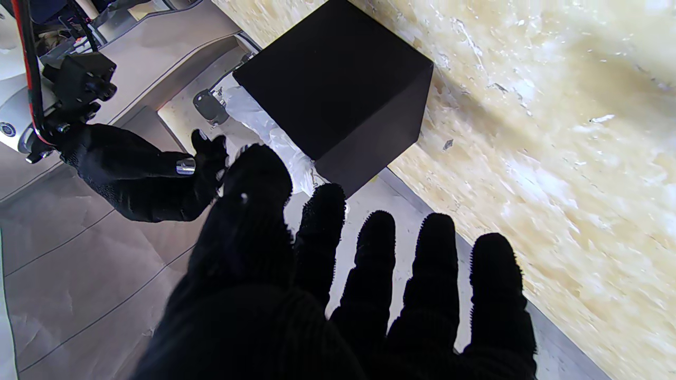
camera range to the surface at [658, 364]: 297 mm
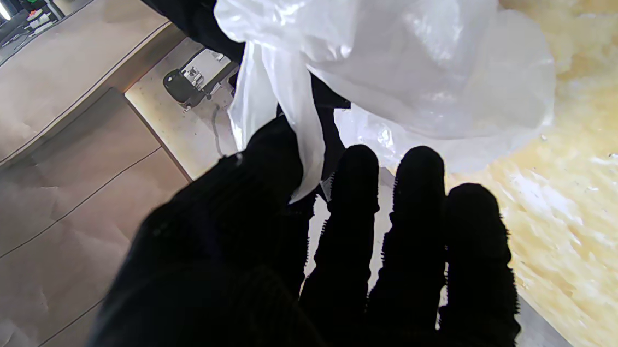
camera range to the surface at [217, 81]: 770 mm
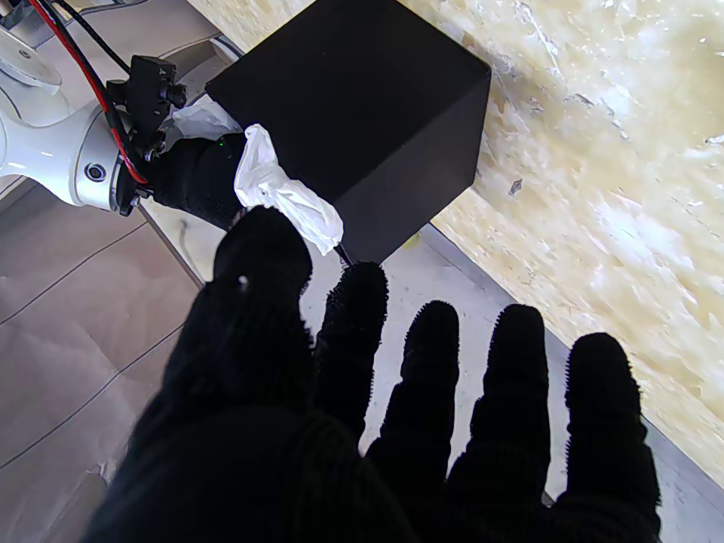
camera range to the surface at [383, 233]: 343 mm
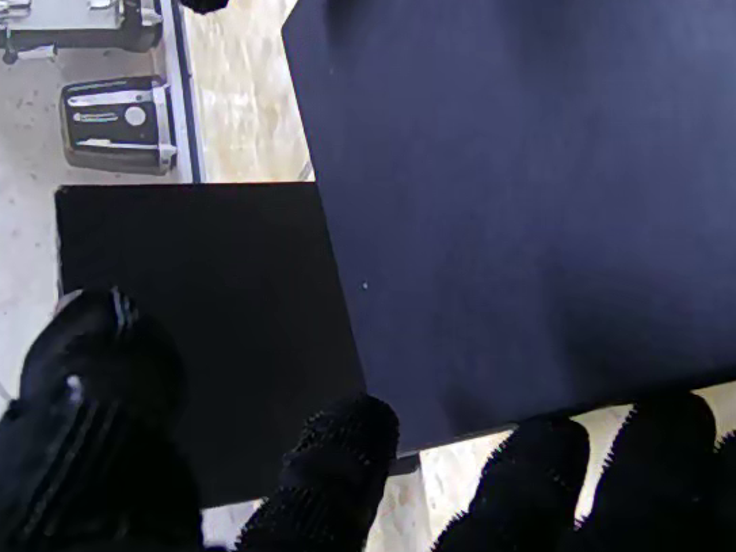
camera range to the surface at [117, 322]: 91 mm
